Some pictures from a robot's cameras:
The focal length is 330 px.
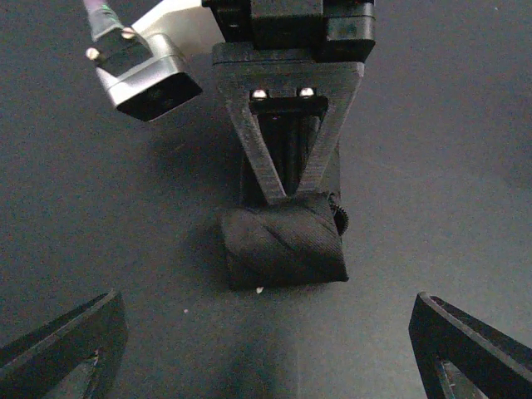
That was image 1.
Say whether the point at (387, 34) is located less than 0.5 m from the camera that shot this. yes
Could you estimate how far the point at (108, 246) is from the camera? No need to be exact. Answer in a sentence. The range from the camera to the point at (108, 246) is 0.17 m.
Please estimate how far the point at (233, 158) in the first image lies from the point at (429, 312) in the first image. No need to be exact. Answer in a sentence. Measured point to point, the point at (233, 158) in the first image and the point at (429, 312) in the first image are 0.15 m apart.
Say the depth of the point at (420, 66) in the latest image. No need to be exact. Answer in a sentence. From the lens, the point at (420, 66) in the latest image is about 0.28 m away.
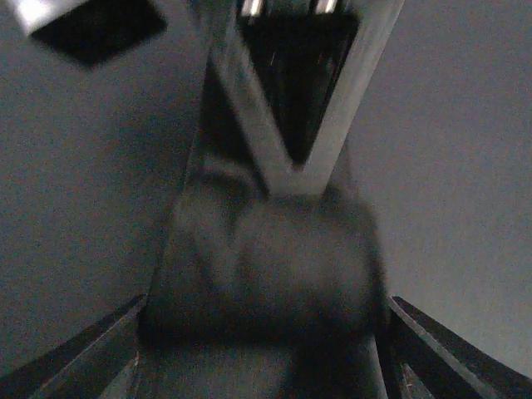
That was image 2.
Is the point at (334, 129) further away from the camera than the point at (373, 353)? yes
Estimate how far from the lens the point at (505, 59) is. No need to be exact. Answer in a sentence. The depth of the point at (505, 59) is 0.22 m.
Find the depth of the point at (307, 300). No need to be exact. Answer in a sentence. The depth at the point at (307, 300) is 0.11 m.
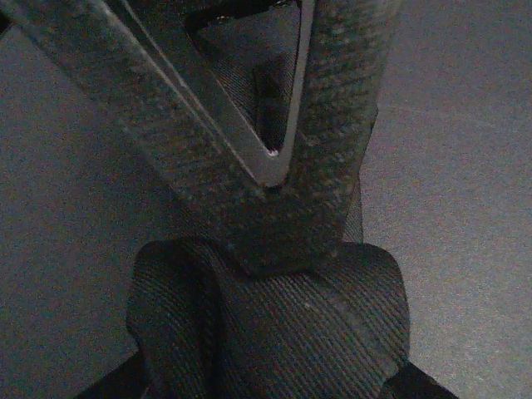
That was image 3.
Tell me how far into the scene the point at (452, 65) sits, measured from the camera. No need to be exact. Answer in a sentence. The depth of the point at (452, 65) is 0.13 m.
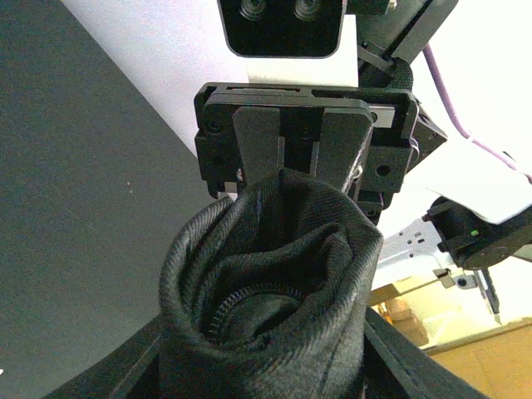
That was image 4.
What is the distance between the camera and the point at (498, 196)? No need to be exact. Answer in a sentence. Judging by eye, the point at (498, 196) is 0.33 m from the camera.
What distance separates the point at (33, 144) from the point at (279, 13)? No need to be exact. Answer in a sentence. The estimated distance from the point at (279, 13) to the point at (33, 144) is 0.41 m.
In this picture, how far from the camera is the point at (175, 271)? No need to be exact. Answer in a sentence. From the lens, the point at (175, 271) is about 0.07 m away.
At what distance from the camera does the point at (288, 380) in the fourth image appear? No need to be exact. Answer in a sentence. The distance from the camera to the point at (288, 380) in the fourth image is 0.05 m.
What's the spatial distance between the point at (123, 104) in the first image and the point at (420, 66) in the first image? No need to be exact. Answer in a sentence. As the crow flies, the point at (123, 104) in the first image to the point at (420, 66) in the first image is 0.24 m.
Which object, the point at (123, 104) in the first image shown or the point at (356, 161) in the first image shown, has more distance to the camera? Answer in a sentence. In terms of distance to the camera, between the point at (123, 104) in the first image shown and the point at (356, 161) in the first image shown the larger belongs to the point at (356, 161) in the first image shown.
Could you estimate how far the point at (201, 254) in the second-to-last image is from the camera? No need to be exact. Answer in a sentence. From where the picture was taken, the point at (201, 254) in the second-to-last image is about 0.06 m away.
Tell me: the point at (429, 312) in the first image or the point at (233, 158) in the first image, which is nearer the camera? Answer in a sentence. The point at (429, 312) in the first image and the point at (233, 158) in the first image differ in depth, and the closer of them is the point at (429, 312) in the first image.
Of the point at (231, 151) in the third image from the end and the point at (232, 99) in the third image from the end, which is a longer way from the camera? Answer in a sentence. Checking the point at (231, 151) in the third image from the end against the point at (232, 99) in the third image from the end, the farther from the camera turns out to be the point at (231, 151) in the third image from the end.
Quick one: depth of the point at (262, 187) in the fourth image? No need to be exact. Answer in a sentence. The depth of the point at (262, 187) in the fourth image is 0.10 m.
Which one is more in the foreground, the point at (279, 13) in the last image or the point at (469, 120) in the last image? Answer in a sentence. From the camera's viewpoint, the closer of the point at (279, 13) in the last image and the point at (469, 120) in the last image is the point at (279, 13) in the last image.
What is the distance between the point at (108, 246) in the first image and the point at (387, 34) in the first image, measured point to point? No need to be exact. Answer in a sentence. A string stretched from the point at (108, 246) in the first image to the point at (387, 34) in the first image would measure 0.29 m.
